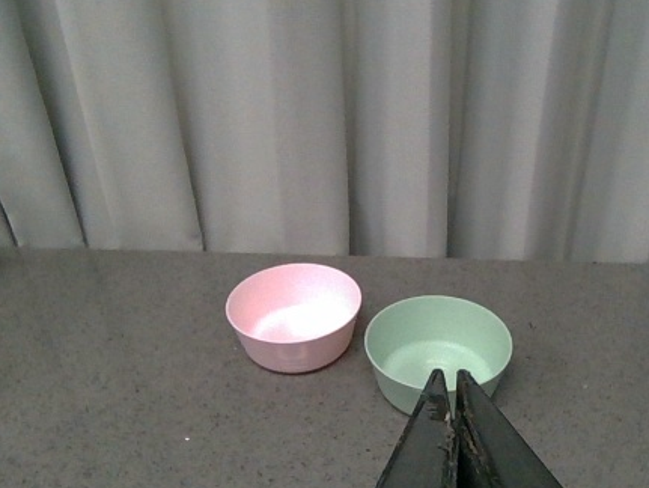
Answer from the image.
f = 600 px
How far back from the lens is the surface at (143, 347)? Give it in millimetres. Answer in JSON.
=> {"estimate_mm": 572}
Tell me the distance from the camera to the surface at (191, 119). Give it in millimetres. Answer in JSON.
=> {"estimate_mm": 675}
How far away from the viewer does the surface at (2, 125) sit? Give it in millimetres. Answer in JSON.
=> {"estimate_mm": 655}
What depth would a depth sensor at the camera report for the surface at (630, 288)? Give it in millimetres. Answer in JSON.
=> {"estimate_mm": 609}
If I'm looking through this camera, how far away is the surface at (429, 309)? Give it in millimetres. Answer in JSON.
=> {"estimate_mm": 530}
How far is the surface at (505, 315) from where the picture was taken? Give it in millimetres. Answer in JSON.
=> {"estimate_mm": 581}
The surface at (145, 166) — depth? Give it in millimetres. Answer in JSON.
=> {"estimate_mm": 677}
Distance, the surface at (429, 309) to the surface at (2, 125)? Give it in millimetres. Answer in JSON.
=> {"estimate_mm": 480}
